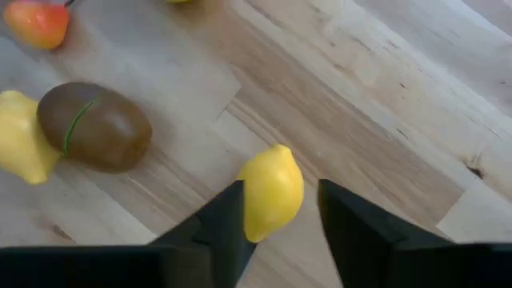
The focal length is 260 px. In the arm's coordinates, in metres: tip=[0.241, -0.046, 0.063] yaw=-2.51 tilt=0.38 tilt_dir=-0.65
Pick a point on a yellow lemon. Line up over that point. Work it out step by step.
Yellow lemon: at (272, 192)
Where the gripper would land: (288, 177)
Gap right in the picture ≈ -0.009 m
Gap up in the picture ≈ -0.009 m
Picture right, in the arm's axes = (cos(yaw), sin(yaw)) = (cos(-2.51), sin(-2.51)) = (-0.807, -0.590)
Picture up, in the arm's axes = (-sin(yaw), cos(yaw)) = (0.590, -0.807)
Move = gap right × picture right + gap up × picture up = -0.009 × (-0.807, -0.590) + (-0.009) × (0.590, -0.807) = (0.002, 0.013) m
Goal = tip + move = (0.241, -0.046) + (0.002, 0.013) = (0.243, -0.033) m
Length of the move = √(0.002² + 0.013²) = 0.013 m
Lined up already (within 0.02 m)? 0.013 < 0.02, so yes
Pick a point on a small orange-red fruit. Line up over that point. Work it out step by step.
Small orange-red fruit: at (36, 22)
Where the gripper would land: (288, 177)
Gap right in the picture ≈ -0.167 m
Gap up in the picture ≈ 0.099 m
Picture right, in the arm's axes = (cos(yaw), sin(yaw)) = (cos(-2.51), sin(-2.51)) = (-0.807, -0.590)
Picture up, in the arm's axes = (-sin(yaw), cos(yaw)) = (0.590, -0.807)
Move = gap right × picture right + gap up × picture up = -0.167 × (-0.807, -0.590) + 0.099 × (0.590, -0.807) = (0.193, 0.019) m
Goal = tip + move = (0.241, -0.046) + (0.193, 0.019) = (0.434, -0.027) m
Length of the move = √(0.193² + 0.019²) = 0.194 m
Lined up already (within 0.02 m)? 0.194 ≥ 0.02, so no
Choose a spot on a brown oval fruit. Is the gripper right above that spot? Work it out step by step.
Brown oval fruit: at (94, 126)
Where the gripper would land: (288, 177)
Gap right in the picture ≈ -0.111 m
Gap up in the picture ≈ 0.028 m
Picture right, in the arm's axes = (cos(yaw), sin(yaw)) = (cos(-2.51), sin(-2.51)) = (-0.807, -0.590)
Picture up, in the arm's axes = (-sin(yaw), cos(yaw)) = (0.590, -0.807)
Move = gap right × picture right + gap up × picture up = -0.111 × (-0.807, -0.590) + 0.028 × (0.590, -0.807) = (0.106, 0.043) m
Goal = tip + move = (0.241, -0.046) + (0.106, 0.043) = (0.347, -0.003) m
Length of the move = √(0.106² + 0.043²) = 0.114 m
Lined up (within 0.02 m)? 0.114 ≥ 0.02, so no
